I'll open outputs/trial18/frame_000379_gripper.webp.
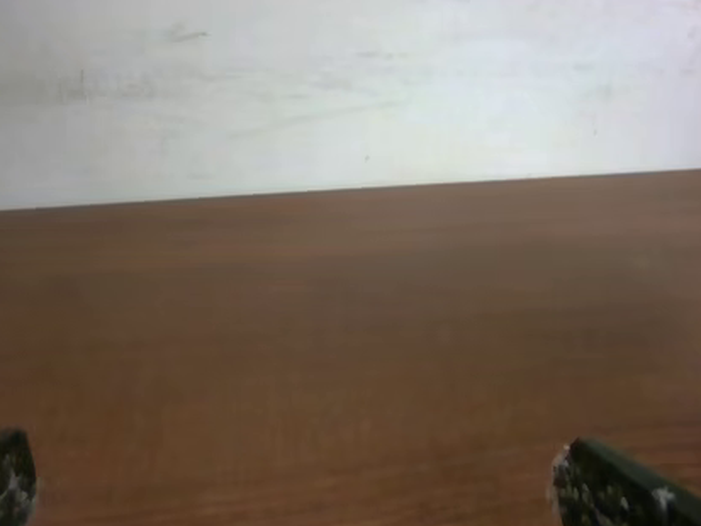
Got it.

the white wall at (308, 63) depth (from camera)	56.5 cm
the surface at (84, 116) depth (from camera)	55.2 cm
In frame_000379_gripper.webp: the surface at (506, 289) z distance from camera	46.1 cm
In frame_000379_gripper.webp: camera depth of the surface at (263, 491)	28.7 cm
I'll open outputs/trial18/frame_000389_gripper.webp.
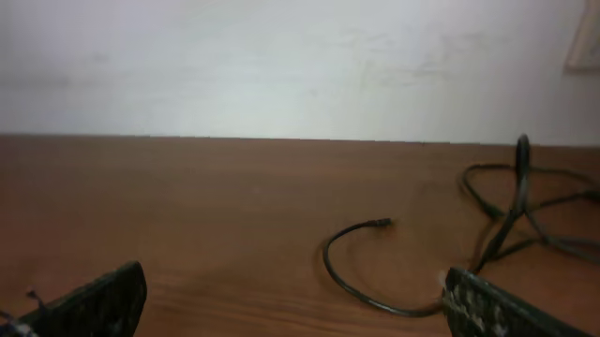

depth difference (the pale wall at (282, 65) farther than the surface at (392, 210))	16.8 cm
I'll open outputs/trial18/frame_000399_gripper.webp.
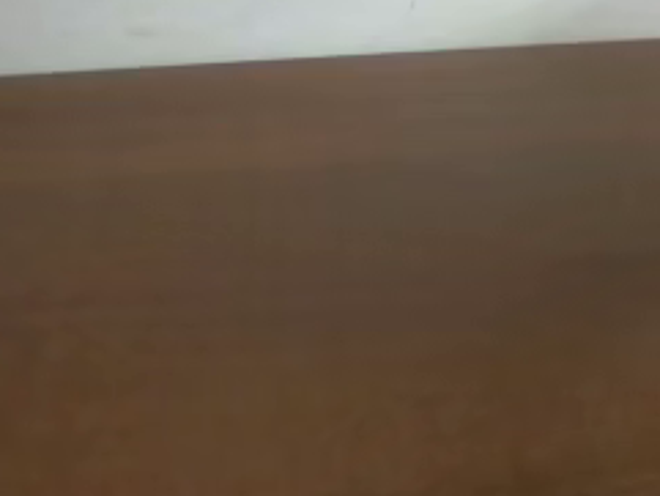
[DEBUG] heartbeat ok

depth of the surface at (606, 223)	44.9 cm
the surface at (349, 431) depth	33.7 cm
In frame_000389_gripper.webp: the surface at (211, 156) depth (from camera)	59.5 cm
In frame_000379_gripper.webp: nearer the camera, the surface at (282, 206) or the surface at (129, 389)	the surface at (129, 389)
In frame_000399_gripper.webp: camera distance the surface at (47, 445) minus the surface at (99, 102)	-23.7 cm
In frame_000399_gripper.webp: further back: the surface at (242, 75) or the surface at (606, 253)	the surface at (242, 75)
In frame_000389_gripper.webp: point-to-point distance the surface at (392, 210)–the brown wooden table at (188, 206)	29.1 cm
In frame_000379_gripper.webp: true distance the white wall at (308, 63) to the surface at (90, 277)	30.1 cm
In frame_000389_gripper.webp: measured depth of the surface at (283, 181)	49.7 cm
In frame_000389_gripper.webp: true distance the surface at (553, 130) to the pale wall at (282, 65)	51.3 cm
